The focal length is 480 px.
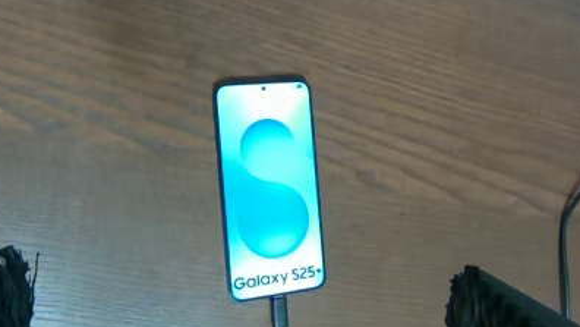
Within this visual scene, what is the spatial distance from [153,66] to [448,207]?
274mm

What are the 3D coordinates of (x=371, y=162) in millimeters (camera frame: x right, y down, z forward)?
(65, -2, 398)

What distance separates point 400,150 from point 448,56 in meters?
0.10

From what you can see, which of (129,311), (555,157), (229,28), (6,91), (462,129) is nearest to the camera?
(6,91)

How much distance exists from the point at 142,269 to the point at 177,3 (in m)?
0.19

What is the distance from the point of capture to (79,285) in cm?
31.4

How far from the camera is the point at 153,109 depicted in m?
0.33

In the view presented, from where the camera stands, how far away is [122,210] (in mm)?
324

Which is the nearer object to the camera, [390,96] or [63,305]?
[63,305]

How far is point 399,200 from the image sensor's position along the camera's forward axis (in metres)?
0.41

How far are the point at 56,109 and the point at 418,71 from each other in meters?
0.29

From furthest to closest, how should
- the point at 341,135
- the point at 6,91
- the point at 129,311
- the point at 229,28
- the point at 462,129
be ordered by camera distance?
the point at 462,129 → the point at 341,135 → the point at 229,28 → the point at 129,311 → the point at 6,91

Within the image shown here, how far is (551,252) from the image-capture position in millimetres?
470

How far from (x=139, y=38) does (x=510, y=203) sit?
351 millimetres

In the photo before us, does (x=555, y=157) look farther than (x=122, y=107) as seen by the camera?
Yes

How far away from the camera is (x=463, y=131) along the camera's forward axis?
0.43 metres

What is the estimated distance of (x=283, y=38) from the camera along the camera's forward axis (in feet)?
1.20

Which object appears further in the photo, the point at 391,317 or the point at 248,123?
the point at 391,317

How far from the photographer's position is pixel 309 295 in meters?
0.38

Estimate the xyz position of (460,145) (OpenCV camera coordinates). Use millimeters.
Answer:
(147, -16, 431)

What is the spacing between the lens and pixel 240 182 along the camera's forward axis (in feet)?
1.14

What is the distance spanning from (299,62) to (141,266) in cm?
19.3

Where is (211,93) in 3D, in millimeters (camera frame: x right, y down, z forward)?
(-59, -52, 346)
